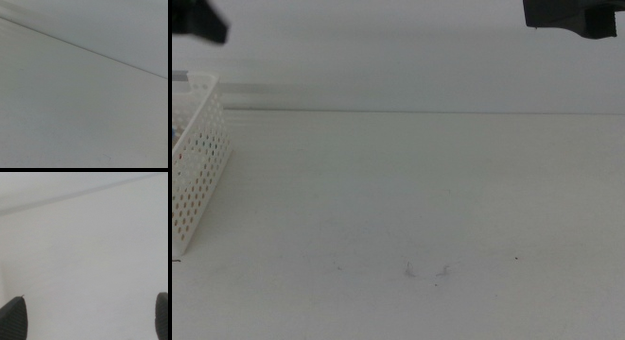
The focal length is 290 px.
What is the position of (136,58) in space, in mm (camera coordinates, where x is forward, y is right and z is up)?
(632, 110, 55)

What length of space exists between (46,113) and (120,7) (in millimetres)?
248

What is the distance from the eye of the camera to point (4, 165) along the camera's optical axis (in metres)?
0.52

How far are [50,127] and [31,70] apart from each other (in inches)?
6.10

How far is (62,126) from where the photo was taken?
57.0 centimetres

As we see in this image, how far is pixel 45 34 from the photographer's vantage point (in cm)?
73.5

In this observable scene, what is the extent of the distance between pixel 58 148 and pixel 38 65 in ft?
0.69

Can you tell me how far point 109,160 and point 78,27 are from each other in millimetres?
295

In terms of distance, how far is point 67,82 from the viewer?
25.16 inches

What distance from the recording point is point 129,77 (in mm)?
645

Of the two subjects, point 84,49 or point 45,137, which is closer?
point 45,137

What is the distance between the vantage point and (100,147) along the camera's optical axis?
0.54m

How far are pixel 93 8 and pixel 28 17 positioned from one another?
20.8 centimetres

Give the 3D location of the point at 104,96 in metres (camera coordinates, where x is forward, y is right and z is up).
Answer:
(0.615, 0.042, -0.027)

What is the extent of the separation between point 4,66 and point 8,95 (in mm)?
83

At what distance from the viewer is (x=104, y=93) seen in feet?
2.03

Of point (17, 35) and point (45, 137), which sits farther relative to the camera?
point (17, 35)

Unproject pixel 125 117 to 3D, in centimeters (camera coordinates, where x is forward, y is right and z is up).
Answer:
(58.4, 8.1, -6.5)

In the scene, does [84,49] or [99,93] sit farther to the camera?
[84,49]

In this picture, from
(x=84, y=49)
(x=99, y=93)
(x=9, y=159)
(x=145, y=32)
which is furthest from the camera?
(x=84, y=49)

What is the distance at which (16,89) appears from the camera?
624 millimetres

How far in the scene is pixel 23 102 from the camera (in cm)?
60.4

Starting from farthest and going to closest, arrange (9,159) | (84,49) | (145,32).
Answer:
(84,49)
(145,32)
(9,159)
